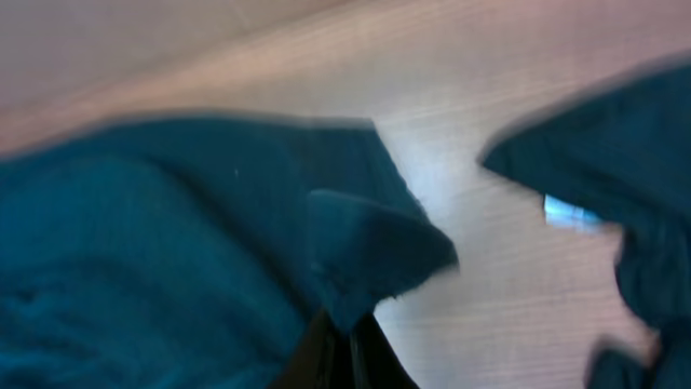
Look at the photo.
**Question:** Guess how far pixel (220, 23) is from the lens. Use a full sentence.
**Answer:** The distance from the camera to pixel (220, 23) comes out to 428 millimetres.

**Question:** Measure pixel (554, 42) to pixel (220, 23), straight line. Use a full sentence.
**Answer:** Going straight from pixel (554, 42) to pixel (220, 23) covers 386 millimetres.

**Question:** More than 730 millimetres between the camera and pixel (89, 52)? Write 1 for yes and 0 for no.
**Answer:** 0

